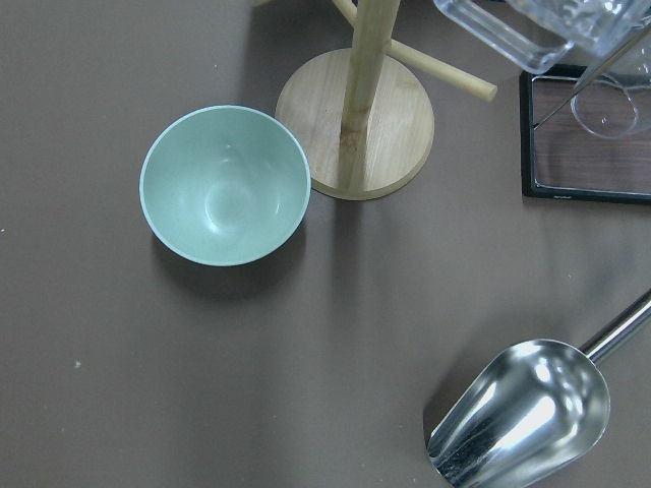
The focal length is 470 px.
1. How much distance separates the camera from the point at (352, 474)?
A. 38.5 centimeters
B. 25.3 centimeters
A
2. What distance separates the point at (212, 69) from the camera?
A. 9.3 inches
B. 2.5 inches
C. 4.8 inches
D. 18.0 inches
D
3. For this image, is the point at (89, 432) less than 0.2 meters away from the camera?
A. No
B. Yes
A
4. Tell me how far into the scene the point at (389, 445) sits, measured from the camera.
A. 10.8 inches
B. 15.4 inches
B
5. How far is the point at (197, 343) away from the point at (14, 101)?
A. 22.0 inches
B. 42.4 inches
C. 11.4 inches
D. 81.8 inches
C
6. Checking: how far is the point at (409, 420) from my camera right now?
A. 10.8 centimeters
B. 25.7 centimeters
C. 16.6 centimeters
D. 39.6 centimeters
D
